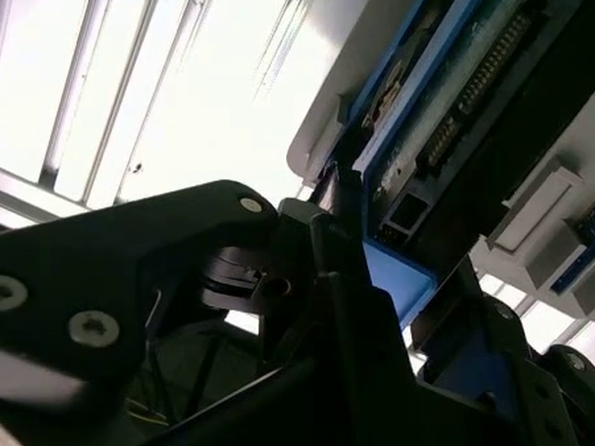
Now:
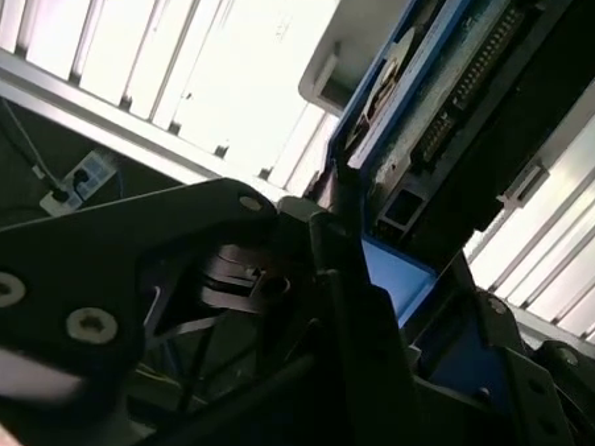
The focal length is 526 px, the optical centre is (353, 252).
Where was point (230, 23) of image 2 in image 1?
[191, 67]
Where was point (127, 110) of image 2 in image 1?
[50, 188]
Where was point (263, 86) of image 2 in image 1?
[241, 155]
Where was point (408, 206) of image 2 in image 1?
moved
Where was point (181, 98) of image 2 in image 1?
[126, 171]
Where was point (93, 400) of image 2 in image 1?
on the gripper
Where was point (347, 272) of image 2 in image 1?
on the gripper
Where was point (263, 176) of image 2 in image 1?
hidden
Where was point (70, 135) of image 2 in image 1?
hidden
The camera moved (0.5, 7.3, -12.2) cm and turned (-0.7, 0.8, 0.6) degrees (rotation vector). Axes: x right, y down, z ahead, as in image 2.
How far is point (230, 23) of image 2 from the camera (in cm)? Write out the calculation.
Match in image 1: (191, 67)
Lens distortion: small
With the camera's turn undone = (191, 67) rotated by (0.7, -0.8, -0.6) degrees = (180, 61)
Shift in x = 180 - 230 = -50 px
Pixels from centre = 180 - 353 = -173 px
Depth = (focal length * move right - pixels from centre * move ahead) / shift = (526 * 0.5 - (-173) * (-12.2)) / (-50) = (263 - 2110.6) / (-50) = -1847.6 / (-50) = 37.0 cm
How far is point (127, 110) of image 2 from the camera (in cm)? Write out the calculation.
Match in image 1: (50, 188)
Lens distortion: small
With the camera's turn undone = (50, 188) rotated by (0.7, -0.8, -0.6) degrees = (39, 184)
Shift in x = 39 - 127 = -88 px
Pixels from centre = 39 - 353 = -314 px
Depth = (focal length * move right - pixels from centre * move ahead) / shift = (526 * 0.5 - (-314) * (-12.2)) / (-88) = (263 - 3830.8) / (-88) = -3567.8 / (-88) = 40.5 cm
